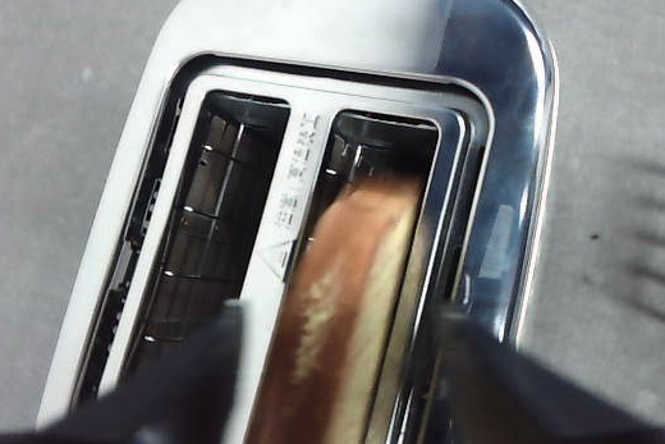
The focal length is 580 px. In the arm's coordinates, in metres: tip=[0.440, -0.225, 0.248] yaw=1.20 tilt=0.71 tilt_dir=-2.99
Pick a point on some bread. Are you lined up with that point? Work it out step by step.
Bread: at (312, 407)
Where the gripper would land if it went straight down: (403, 325)
Offset right in the picture ≈ -0.030 m
Offset up in the picture ≈ -0.025 m
Picture right, in the arm's axes = (cos(yaw), sin(yaw)) = (cos(1.20), sin(1.20)) = (0.362, 0.932)
Picture up, in the arm's axes = (-sin(yaw), cos(yaw)) = (-0.932, 0.362)
Move = offset right × picture right + offset up × picture up = -0.030 × (0.362, 0.932) + (-0.025) × (-0.932, 0.362) = (0.012, -0.037) m
Goal = tip + move = (0.440, -0.225) + (0.012, -0.037) = (0.452, -0.262) m
Length of the move = √(0.012² + (-0.037)²) = 0.039 m
Lined up (within 0.02 m)? 0.039 ≥ 0.02, so no
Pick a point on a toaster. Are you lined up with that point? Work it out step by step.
Toaster: at (303, 77)
Where the gripper would land if it went straight down: (403, 325)
Offset right in the picture ≈ -0.035 m
Offset up in the picture ≈ 0.086 m
Picture right, in the arm's axes = (cos(yaw), sin(yaw)) = (cos(1.20), sin(1.20)) = (0.362, 0.932)
Picture up, in the arm's axes = (-sin(yaw), cos(yaw)) = (-0.932, 0.362)
Move = offset right × picture right + offset up × picture up = -0.035 × (0.362, 0.932) + 0.086 × (-0.932, 0.362) = (-0.093, -0.001) m
Goal = tip + move = (0.440, -0.225) + (-0.093, -0.001) = (0.347, -0.226) m
Length of the move = √((-0.093)² + (-0.001)²) = 0.093 m
Lined up (within 0.02 m)? 0.093 ≥ 0.02, so no
